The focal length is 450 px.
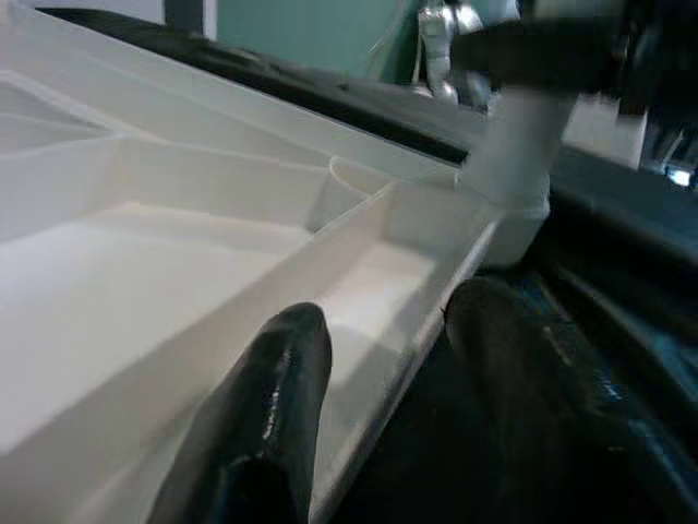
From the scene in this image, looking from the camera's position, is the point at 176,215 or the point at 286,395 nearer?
the point at 286,395

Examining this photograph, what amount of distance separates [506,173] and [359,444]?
0.549 feet

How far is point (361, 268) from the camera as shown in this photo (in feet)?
0.647

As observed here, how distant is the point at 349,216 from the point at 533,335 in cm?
11.5

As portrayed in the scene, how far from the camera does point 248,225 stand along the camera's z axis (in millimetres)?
205

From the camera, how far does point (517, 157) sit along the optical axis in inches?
8.68

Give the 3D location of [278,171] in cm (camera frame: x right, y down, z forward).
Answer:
(-3.4, -4.1, 20.2)

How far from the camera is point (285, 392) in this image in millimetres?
67

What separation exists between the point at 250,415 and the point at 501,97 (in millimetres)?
206

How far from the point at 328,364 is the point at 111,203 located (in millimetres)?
150

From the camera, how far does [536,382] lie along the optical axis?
67 millimetres

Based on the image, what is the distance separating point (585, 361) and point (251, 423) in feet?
0.162

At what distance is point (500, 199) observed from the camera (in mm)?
227

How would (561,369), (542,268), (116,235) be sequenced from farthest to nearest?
(542,268) → (116,235) → (561,369)

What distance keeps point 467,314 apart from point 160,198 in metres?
0.157

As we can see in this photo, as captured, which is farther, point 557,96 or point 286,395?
point 557,96

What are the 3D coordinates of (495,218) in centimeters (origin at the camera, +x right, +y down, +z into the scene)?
(7.1, -2.1, 22.3)

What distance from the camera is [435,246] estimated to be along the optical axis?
0.746ft

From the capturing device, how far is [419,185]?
221 mm

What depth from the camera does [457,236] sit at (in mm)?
227

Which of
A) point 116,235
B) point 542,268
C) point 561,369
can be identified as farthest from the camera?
point 542,268

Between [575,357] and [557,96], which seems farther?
[557,96]

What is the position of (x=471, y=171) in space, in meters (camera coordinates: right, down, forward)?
(0.061, -0.046, 0.229)
